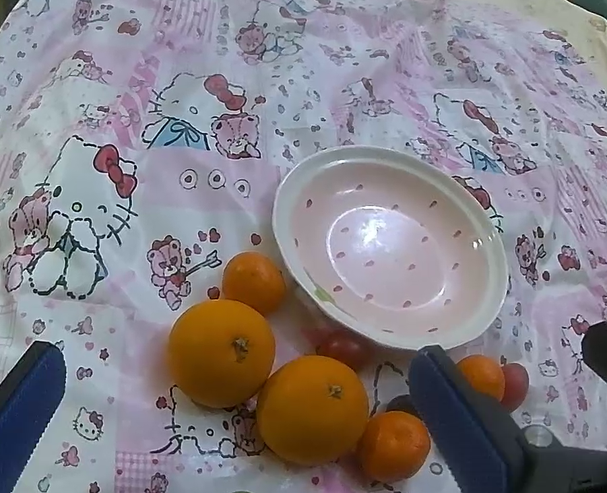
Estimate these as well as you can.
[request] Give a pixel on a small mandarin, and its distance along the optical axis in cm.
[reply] (x=254, y=283), 25.7 centimeters
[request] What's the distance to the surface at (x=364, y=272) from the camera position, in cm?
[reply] Depth: 32.3 centimeters.
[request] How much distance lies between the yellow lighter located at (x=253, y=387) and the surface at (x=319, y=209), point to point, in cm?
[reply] This photo doesn't show any yellow lighter.
